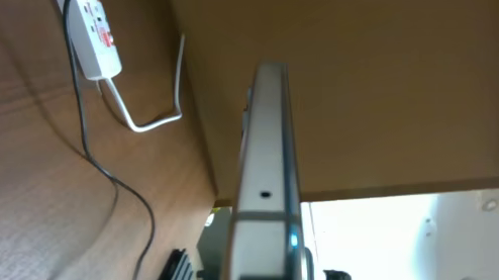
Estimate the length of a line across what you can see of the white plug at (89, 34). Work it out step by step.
Physical size ≈ 5.3 cm
Edge pixels: (71, 41), (109, 28)
Apparent size = √((109 − 71)² + (41 − 28)²) = 40 px
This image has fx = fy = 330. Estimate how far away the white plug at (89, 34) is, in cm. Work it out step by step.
Distance from the camera = focal length × physical size ÷ apparent size = 330 × 5.3 ÷ 40 = 43.7 cm
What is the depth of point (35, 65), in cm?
34.3
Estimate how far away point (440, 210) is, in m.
2.415
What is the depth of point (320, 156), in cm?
84.6
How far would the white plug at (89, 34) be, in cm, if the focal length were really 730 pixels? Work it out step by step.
Distance from the camera = focal length × physical size ÷ apparent size = 730 × 5.3 ÷ 40 = 96.7 cm
